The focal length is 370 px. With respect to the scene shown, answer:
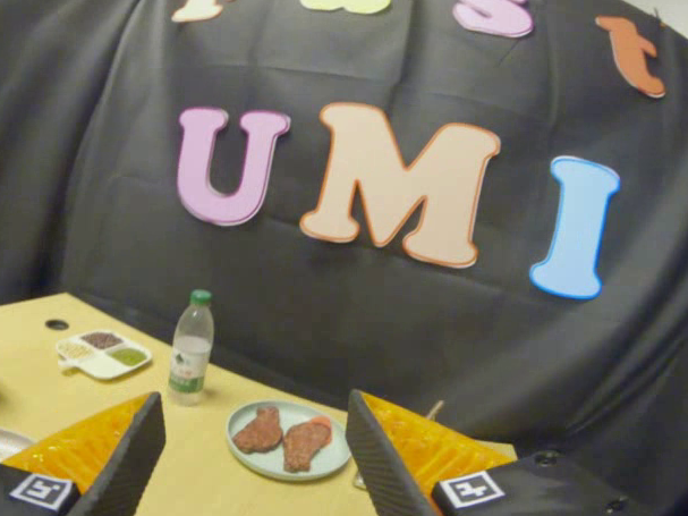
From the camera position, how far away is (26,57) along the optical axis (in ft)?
1.806

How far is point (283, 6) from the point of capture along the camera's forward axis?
0.686 metres

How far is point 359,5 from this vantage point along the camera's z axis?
0.656 m

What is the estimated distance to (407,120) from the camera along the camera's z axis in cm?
67.0

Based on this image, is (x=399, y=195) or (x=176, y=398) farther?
(x=399, y=195)

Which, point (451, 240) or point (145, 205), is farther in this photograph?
point (145, 205)

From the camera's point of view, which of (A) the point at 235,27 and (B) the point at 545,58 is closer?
(B) the point at 545,58

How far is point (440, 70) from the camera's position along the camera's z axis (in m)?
0.647

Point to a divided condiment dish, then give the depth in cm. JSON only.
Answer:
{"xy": [103, 354], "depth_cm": 56.7}

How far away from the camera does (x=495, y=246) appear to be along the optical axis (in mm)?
666

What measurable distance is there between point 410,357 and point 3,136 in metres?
1.137

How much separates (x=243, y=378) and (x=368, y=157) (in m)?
0.555

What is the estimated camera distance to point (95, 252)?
0.840 meters

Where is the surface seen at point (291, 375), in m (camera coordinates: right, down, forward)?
(-0.106, 0.297, 0.772)

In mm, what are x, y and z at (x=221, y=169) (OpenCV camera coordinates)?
(-258, -221, 749)

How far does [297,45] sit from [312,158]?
309 millimetres

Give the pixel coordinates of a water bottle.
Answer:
[190,346]

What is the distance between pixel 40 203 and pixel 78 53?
0.517m

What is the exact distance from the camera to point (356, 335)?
0.734 meters
